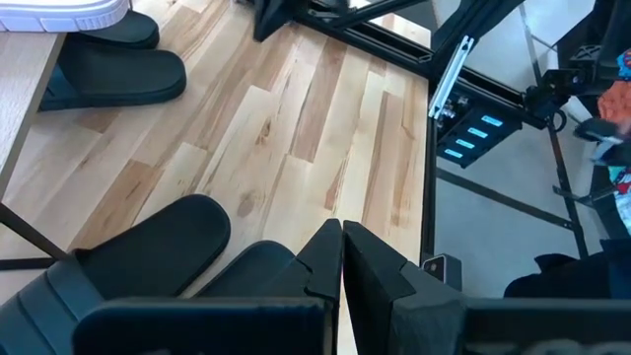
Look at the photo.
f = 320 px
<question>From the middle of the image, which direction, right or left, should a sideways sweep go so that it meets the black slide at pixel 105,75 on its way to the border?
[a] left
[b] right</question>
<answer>a</answer>
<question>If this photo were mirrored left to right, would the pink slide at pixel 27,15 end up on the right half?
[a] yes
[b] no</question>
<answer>a</answer>
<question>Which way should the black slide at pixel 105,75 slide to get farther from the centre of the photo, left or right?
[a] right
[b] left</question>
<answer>b</answer>
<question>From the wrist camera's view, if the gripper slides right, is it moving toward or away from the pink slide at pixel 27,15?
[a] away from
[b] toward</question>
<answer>a</answer>
